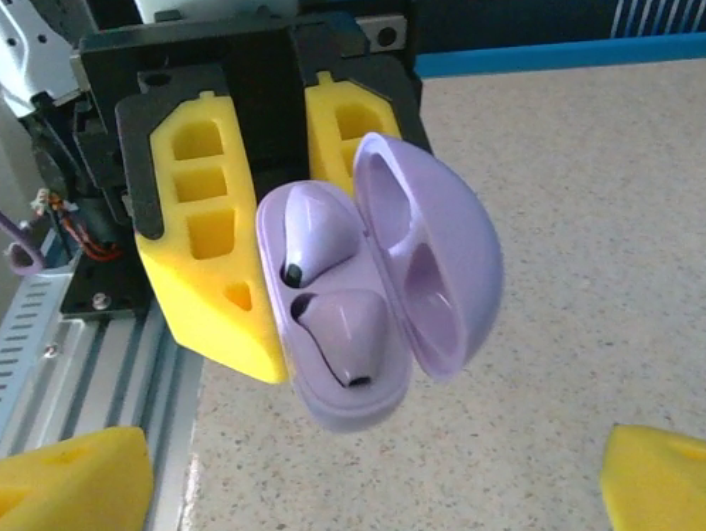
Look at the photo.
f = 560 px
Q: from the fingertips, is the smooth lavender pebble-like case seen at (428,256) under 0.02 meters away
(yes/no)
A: No.
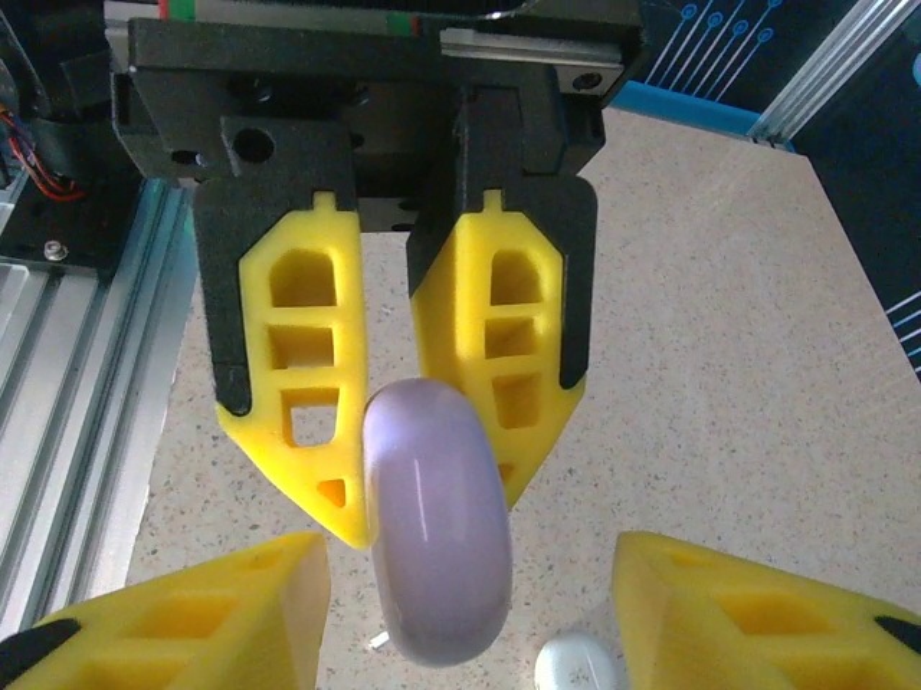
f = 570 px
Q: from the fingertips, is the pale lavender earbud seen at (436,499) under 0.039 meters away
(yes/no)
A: Yes.
